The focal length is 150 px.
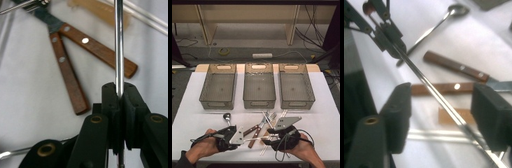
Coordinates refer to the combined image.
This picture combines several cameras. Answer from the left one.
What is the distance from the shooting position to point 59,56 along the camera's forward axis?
0.169 meters

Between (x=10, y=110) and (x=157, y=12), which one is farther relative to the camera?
(x=10, y=110)

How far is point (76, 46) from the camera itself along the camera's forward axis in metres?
0.177

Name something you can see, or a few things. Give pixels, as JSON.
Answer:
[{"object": "metal rod", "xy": [118, 41]}]

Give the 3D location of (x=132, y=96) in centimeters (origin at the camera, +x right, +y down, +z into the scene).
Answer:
(2.8, 0.7, 8.5)

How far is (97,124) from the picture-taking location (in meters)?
0.067

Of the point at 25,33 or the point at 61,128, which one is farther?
the point at 25,33

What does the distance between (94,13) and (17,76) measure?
0.117 meters

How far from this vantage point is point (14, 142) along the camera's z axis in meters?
0.177

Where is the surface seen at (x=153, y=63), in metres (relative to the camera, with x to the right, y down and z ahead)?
(0.070, -0.021, 0.144)

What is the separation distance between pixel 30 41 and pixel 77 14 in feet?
0.222

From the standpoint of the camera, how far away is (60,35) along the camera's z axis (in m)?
0.181

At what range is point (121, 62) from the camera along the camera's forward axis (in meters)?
0.092

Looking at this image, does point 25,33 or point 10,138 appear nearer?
point 10,138

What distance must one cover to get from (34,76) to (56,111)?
52mm

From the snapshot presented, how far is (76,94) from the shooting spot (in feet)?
0.505

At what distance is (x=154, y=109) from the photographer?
0.136m
